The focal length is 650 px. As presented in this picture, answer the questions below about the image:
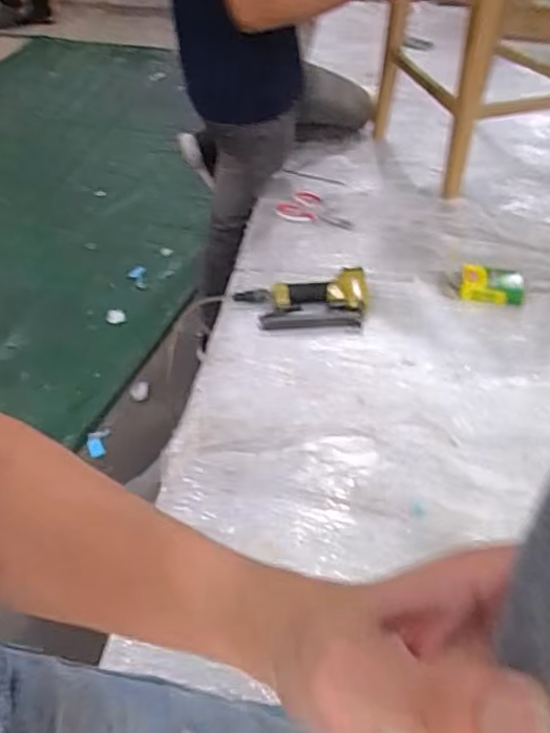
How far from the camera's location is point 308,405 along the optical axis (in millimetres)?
1019

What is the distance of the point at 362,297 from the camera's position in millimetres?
1169

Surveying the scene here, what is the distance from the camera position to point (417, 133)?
1786 millimetres

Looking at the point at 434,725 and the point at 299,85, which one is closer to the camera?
the point at 434,725

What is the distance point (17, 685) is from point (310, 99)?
61.22 inches

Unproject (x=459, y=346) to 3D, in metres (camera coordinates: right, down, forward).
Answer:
(0.314, -0.036, 1.095)

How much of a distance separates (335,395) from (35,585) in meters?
0.760

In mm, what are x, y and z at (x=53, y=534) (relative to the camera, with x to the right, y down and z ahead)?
(-93, 69, 287)

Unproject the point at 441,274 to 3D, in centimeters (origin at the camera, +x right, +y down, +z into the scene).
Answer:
(33.2, -18.7, 127.2)

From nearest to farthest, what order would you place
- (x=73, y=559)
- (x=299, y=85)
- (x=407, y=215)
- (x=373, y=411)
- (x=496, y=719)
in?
1. (x=496, y=719)
2. (x=73, y=559)
3. (x=373, y=411)
4. (x=407, y=215)
5. (x=299, y=85)

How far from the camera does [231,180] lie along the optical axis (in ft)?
4.788

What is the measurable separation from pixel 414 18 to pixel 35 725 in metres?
2.483

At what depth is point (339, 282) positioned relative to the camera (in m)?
1.185

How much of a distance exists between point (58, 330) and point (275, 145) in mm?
1159

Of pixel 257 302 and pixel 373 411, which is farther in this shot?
pixel 257 302

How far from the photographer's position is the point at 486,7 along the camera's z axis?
104.3 cm

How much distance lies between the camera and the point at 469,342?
3.604 ft

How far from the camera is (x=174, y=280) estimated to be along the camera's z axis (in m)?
2.313

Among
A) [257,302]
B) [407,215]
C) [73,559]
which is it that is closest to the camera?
[73,559]

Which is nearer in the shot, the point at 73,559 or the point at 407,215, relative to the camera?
the point at 73,559

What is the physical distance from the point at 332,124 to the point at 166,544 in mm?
1640

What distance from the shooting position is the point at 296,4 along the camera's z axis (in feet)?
3.613

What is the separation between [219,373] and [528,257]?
0.727 metres
